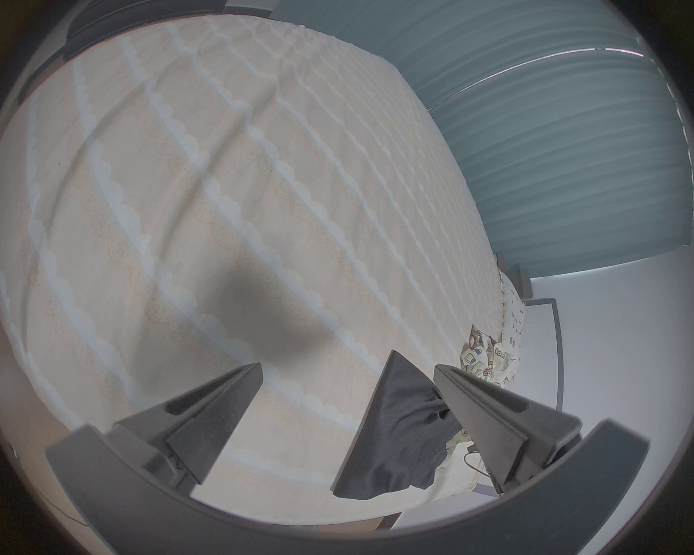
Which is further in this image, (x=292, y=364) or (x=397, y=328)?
(x=397, y=328)

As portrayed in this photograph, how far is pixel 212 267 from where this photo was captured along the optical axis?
12.6 cm

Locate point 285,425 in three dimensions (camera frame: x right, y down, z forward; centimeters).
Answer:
(-5.5, 13.5, 13.9)

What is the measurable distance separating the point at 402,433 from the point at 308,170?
0.368 m

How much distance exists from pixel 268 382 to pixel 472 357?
49.4 cm

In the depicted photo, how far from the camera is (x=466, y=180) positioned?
1162 mm

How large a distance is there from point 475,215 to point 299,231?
3.521ft

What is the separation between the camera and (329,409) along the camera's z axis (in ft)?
0.561

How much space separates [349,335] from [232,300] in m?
0.125

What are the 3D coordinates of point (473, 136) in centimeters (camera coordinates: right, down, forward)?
(86.3, -95.2, 91.8)

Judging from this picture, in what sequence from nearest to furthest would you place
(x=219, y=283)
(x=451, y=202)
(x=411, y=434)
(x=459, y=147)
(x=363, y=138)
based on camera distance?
(x=219, y=283) < (x=411, y=434) < (x=363, y=138) < (x=451, y=202) < (x=459, y=147)

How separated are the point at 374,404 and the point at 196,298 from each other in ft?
0.724

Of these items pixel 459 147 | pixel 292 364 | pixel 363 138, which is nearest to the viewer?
pixel 292 364

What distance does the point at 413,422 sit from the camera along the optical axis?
0.231 meters

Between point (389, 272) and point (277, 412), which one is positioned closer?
point (277, 412)

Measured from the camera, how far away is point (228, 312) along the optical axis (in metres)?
0.130

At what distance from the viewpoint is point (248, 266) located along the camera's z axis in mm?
145

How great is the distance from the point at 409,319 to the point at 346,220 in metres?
0.178

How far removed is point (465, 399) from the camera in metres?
0.061

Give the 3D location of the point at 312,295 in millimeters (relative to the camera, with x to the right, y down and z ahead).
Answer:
(-32, 17, 181)

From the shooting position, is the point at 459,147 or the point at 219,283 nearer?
the point at 219,283

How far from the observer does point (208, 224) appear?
0.416 ft

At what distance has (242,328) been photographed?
0.442 feet
